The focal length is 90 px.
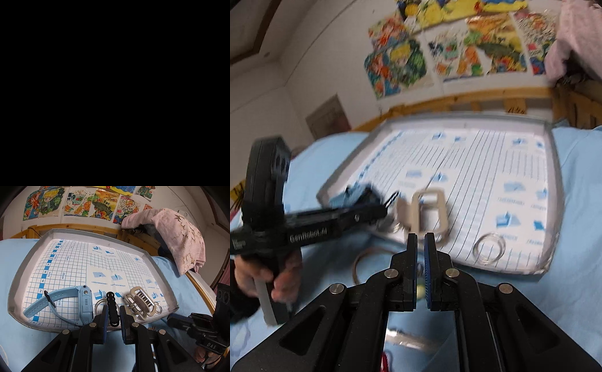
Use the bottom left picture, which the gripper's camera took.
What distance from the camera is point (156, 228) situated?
1.278 ft

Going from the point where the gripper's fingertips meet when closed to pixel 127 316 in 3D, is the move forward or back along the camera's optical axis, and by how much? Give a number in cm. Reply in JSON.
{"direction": "back", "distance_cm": 4.4}

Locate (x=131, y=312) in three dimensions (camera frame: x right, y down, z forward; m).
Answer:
(0.031, 0.046, 0.144)

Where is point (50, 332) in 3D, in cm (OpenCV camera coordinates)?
(-8.8, 6.6, 8.7)

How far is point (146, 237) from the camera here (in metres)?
0.619

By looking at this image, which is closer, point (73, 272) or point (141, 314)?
point (141, 314)

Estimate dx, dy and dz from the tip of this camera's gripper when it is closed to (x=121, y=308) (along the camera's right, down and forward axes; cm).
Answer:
(1.0, -0.7, -2.6)

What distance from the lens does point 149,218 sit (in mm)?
400

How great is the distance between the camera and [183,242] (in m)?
0.279

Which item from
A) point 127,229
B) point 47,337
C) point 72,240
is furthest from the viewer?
point 127,229

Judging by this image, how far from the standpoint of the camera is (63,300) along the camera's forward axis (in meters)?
0.117

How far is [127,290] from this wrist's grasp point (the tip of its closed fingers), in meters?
0.068

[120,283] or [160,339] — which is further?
[120,283]

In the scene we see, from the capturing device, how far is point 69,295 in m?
0.117

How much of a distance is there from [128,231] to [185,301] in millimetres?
836

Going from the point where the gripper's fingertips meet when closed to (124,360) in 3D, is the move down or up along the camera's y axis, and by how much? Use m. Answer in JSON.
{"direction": "down", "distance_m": 0.077}

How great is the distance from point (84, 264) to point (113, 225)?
89.6 centimetres

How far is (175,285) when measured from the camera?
254 mm

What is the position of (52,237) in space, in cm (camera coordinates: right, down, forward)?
(-17.9, -14.3, 18.5)

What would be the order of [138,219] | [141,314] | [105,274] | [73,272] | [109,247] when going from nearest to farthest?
[141,314]
[73,272]
[105,274]
[109,247]
[138,219]

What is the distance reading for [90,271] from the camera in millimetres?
173

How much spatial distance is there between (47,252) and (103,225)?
2.804 feet

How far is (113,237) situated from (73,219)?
1.609 ft

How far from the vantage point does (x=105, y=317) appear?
9.1 cm

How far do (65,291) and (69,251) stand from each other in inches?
4.75

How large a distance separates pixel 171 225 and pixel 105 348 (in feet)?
1.854

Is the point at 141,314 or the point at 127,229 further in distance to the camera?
the point at 127,229
